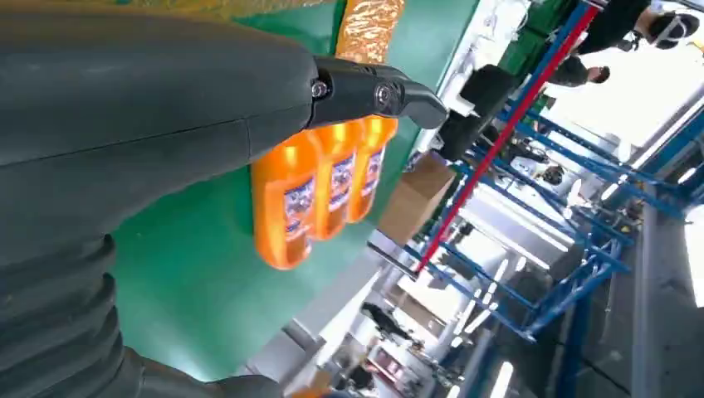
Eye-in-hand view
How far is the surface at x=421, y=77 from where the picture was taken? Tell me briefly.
The distance between the lens and the surface at x=421, y=77 is 749 mm.
